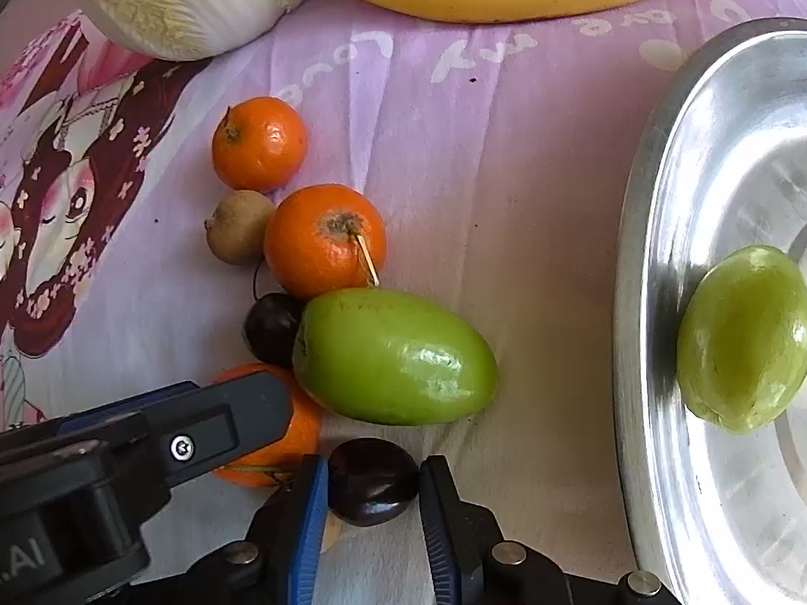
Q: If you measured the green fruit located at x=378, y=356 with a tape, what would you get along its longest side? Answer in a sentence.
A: From one end to the other, the green fruit located at x=378, y=356 is roughly 55mm.
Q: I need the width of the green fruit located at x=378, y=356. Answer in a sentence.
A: The estimated width of the green fruit located at x=378, y=356 is 34mm.
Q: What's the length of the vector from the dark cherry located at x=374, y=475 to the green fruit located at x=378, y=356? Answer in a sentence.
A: The distance of the dark cherry located at x=374, y=475 from the green fruit located at x=378, y=356 is about 36mm.
